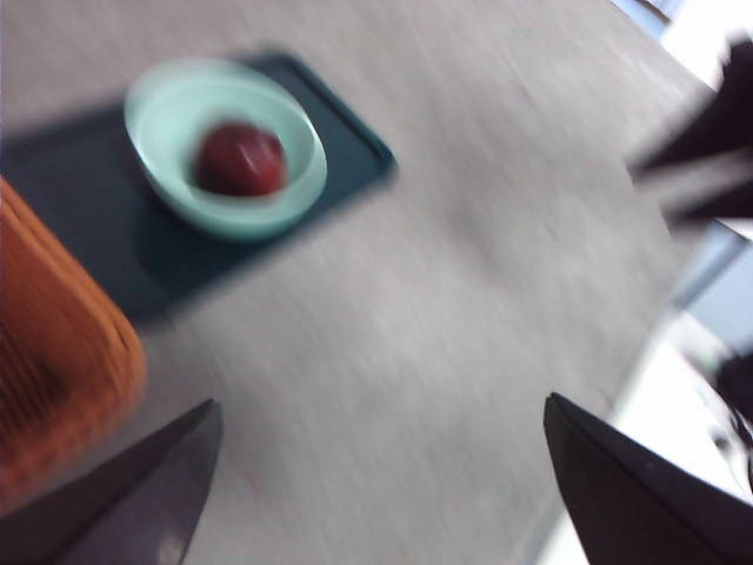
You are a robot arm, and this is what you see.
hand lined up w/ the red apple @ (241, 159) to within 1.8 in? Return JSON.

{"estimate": false}

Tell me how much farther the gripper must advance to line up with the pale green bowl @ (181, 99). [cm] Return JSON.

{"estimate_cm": 29.6}

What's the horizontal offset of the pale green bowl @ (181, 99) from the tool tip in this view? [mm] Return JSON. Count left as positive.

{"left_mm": 145}

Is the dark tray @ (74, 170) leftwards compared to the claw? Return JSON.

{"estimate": true}

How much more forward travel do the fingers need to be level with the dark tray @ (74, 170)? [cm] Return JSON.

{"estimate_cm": 26.5}

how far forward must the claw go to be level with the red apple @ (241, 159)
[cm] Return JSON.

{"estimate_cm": 24.8}

